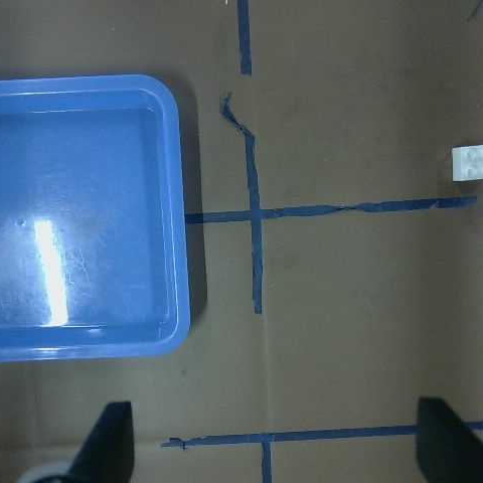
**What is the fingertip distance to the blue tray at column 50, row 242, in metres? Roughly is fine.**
0.37

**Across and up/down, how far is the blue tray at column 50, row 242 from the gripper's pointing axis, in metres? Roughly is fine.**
left 0.20, up 0.03

